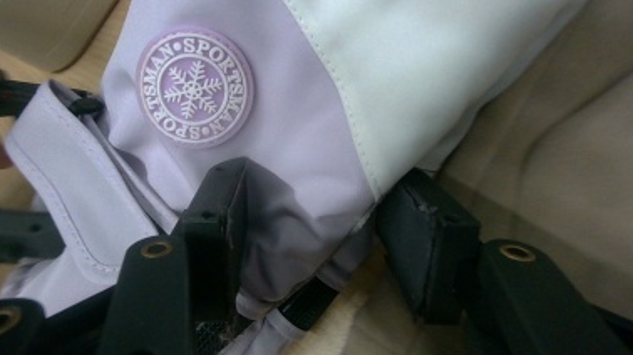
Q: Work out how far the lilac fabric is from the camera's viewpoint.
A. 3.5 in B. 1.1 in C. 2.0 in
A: A
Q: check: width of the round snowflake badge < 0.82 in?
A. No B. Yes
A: A
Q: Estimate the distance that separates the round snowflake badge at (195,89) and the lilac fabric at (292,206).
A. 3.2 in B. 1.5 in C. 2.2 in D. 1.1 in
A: B
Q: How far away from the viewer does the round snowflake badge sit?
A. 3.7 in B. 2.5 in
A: A
